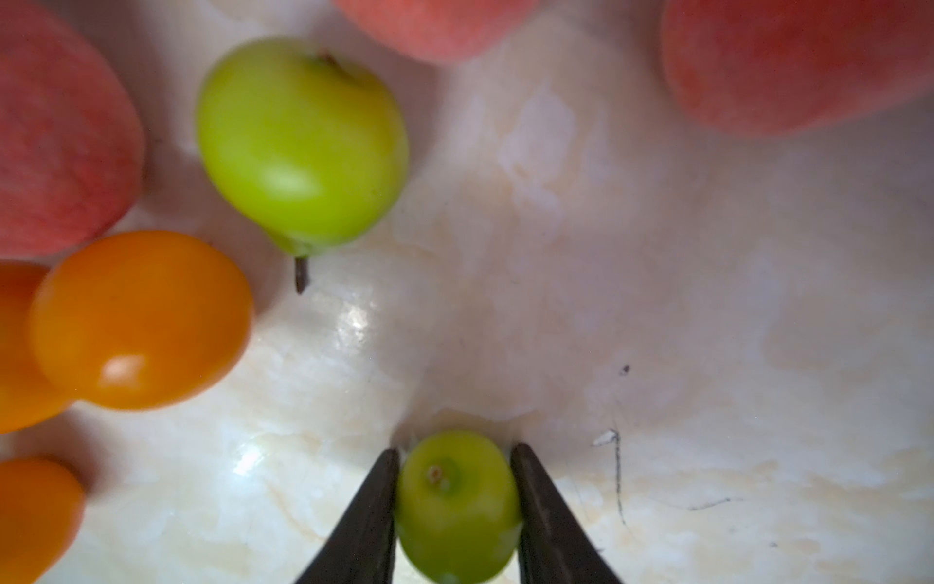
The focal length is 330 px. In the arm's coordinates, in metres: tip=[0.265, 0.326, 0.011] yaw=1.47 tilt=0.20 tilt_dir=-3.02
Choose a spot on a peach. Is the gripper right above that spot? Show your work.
Peach: pixel (73, 140)
Spot straight below the gripper: (450, 464)
Offset right in the image ≈ -0.059 m
Offset up in the image ≈ 0.080 m
Image right, in the arm's axes = (cos(yaw), sin(yaw)) = (cos(1.47), sin(1.47)) = (0.101, 0.995)
Image up, in the arm's axes = (-sin(yaw), cos(yaw)) = (-0.995, 0.101)
Move = offset right · image right + offset up · image up = -0.059 · (0.101, 0.995) + 0.080 · (-0.995, 0.101) = (-0.086, -0.051) m
New position = tip + move = (0.265, 0.326) + (-0.086, -0.051) = (0.179, 0.275) m
Length of the move = √((-0.086)² + (-0.051)²) = 0.100 m
Lined up (within 0.02 m)? 0.100 ≥ 0.02, so no
